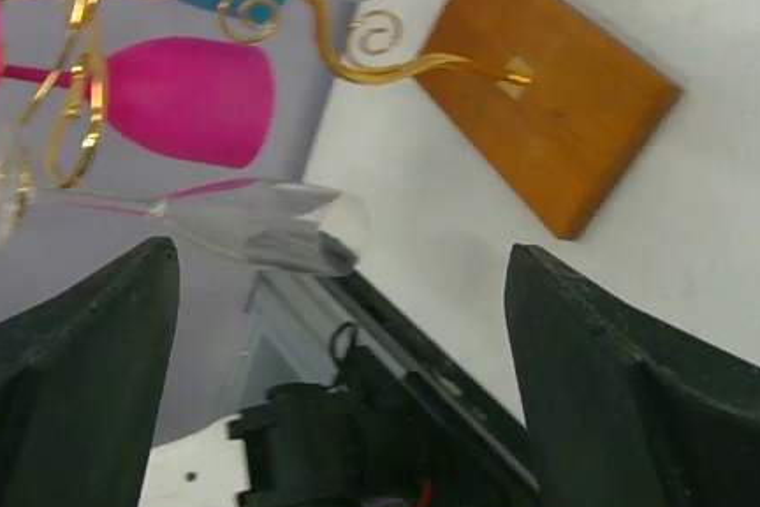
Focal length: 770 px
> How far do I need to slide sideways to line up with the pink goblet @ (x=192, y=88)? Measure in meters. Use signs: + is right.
-0.095
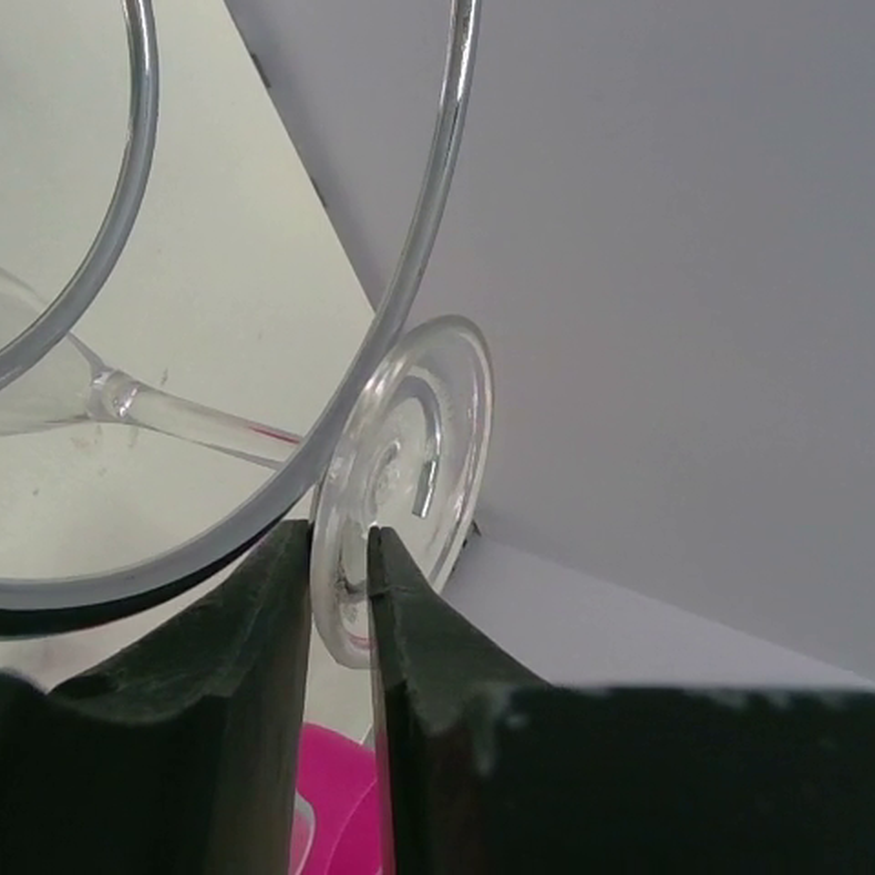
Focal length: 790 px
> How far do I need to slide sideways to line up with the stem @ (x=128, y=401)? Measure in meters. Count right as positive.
-0.121
